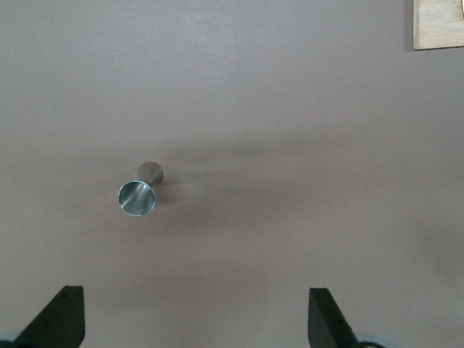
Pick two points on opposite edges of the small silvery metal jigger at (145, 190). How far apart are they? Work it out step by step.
Physical span ≈ 3.9 cm
Opposite edges: (133, 181), (156, 200)
Span in pixels = √((156 - 133)² + (200 - 181)²) = 30 px
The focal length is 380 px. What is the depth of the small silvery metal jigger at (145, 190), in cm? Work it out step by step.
Distance = focal length × physical span / span in pixels = 380 × 3.9 / 30 = 49.4 cm
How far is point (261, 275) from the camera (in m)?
0.64
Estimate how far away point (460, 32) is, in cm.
55.3
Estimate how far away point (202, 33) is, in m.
0.56
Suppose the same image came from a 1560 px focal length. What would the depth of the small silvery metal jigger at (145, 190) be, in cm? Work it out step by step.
Distance = focal length × physical span / span in pixels = 1560 × 3.9 / 30 = 202.8 cm
